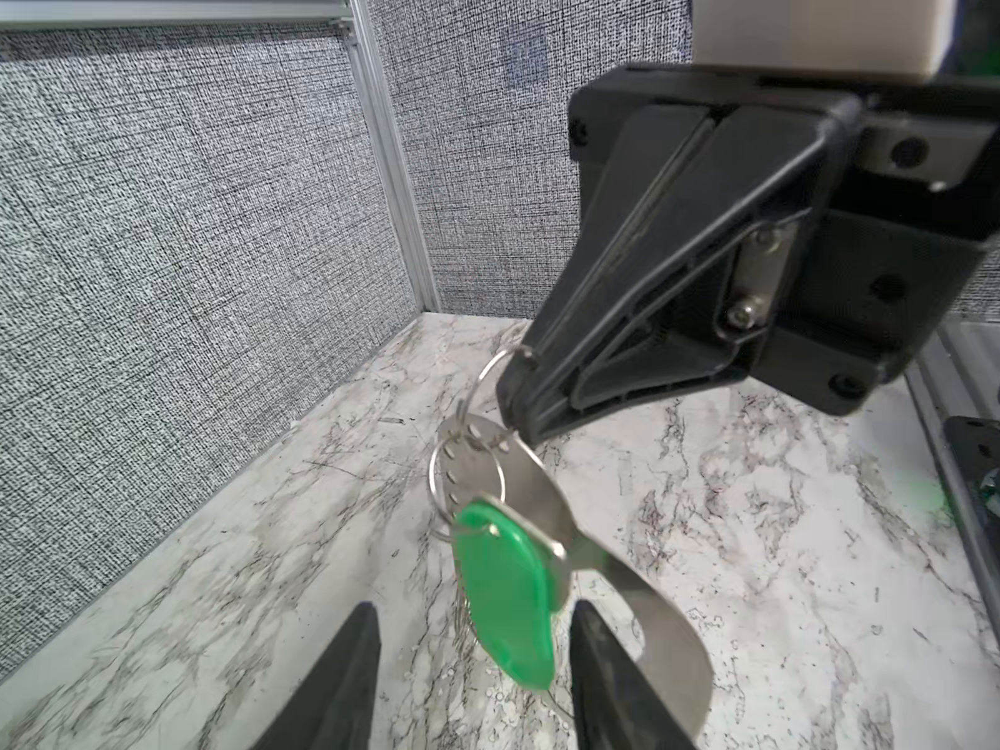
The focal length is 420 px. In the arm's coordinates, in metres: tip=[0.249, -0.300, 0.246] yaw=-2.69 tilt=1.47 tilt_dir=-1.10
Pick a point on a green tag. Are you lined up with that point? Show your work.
Green tag: at (508, 582)
Where the gripper would land if lowered vertically: (466, 627)
Gap right in the image: about 0.011 m
Gap up in the image: about 0.000 m
Image right, in the arm's axes = (cos(yaw), sin(yaw)) = (cos(-2.69), sin(-2.69)) = (-0.900, -0.436)
Image up, in the arm's axes = (-sin(yaw), cos(yaw)) = (0.436, -0.900)
Move = gap right * image right + gap up * image up = 0.011 * (-0.900, -0.436) + 0.000 * (0.436, -0.900) = (-0.010, -0.005) m
New position = tip + move = (0.249, -0.300) + (-0.010, -0.005) = (0.239, -0.305) m
Distance to move = sqrt((-0.010)^2 + (-0.005)^2) = 0.011 m
Lined up (within 0.02 m)? 0.011 < 0.02, so yes
